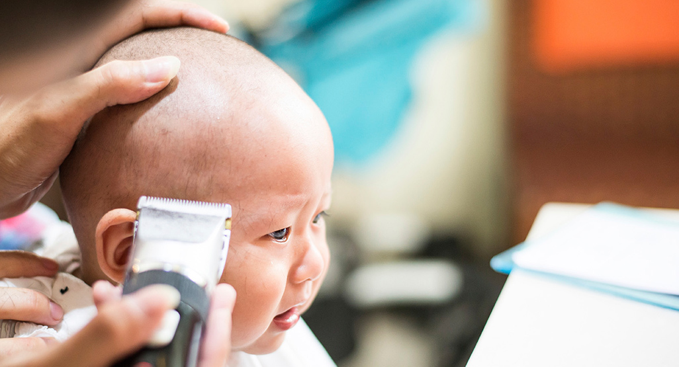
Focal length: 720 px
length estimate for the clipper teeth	4.4 cm.
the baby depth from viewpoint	37.5 cm.
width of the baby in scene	20.7 cm.
